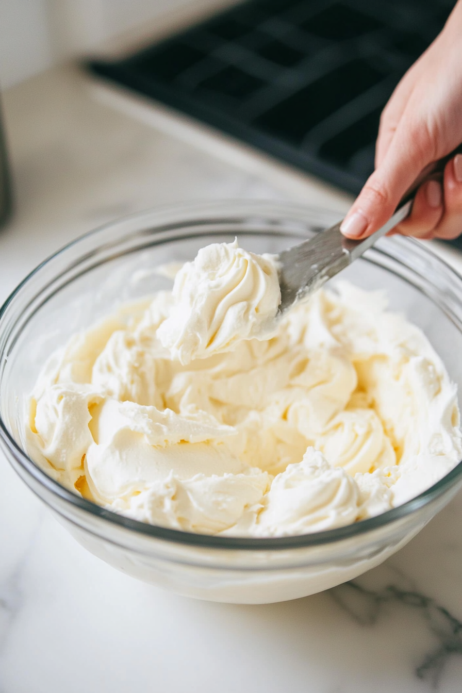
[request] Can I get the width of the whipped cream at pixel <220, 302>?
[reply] 0.06 metres
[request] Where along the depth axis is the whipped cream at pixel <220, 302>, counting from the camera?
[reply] 0.48 metres
